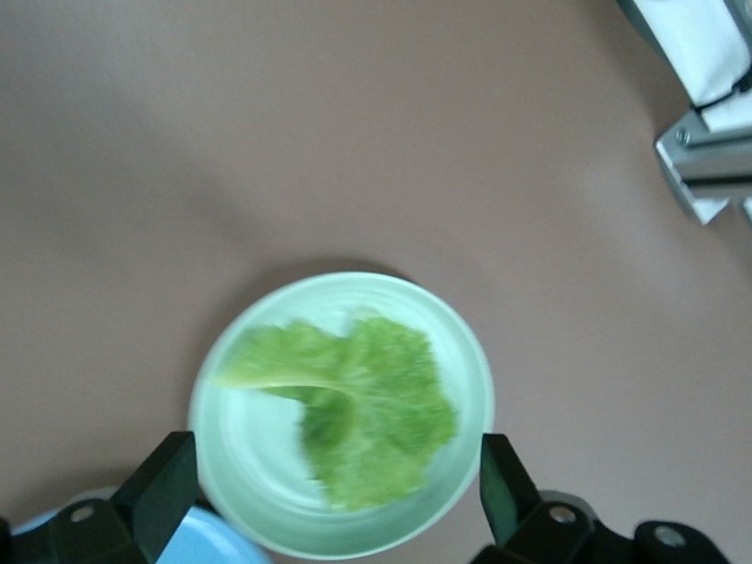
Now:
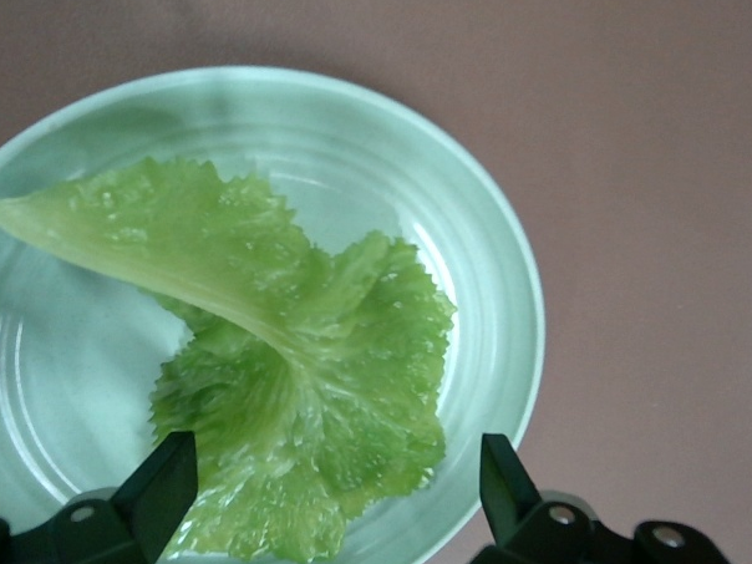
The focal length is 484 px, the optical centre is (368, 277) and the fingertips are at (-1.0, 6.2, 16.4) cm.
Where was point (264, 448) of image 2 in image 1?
[350, 440]
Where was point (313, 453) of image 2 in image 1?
[382, 433]
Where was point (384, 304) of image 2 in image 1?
[382, 349]
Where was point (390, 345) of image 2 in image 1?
[396, 367]
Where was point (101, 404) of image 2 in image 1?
[269, 446]
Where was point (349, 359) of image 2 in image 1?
[377, 381]
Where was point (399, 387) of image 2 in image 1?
[412, 386]
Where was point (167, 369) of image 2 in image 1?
[298, 424]
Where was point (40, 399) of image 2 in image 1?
[244, 449]
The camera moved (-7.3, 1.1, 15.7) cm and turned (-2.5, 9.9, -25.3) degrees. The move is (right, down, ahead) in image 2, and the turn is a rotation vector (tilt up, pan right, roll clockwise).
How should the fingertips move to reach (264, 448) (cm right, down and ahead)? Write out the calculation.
Match in image 1: (350, 440)
Lens distortion: small
With the camera's turn undone = (350, 440) rotated by (2.5, -9.9, 25.3) degrees = (203, 380)
Disparity in y = 380 - 448 = -68 px
Pixels from centre = 380 - 277 = 103 px
Depth = (focal length * move down - pixels from centre * move ahead) / disparity = (484 * 1.1 - 103 * 15.7) / (-68) = (532.4 - 1617.1) / (-68) = -1084.7 / (-68) = 16.0 cm
Right of the camera = (x - centre x) * depth / focal length = (264 - 368) * 16.0 / 484 = -3.4 cm
Down from the camera = (y - centre y) * depth / focal length = (448 - 277) * 16.0 / 484 = 5.7 cm
From the fingertips = (right, down, depth) - fingertips = (-3.4, 5.7, 16.0) - (-1.0, 6.2, 16.4) = (-2.4, -0.5, -0.4) cm
Is that point where the fingertips would close? maybe
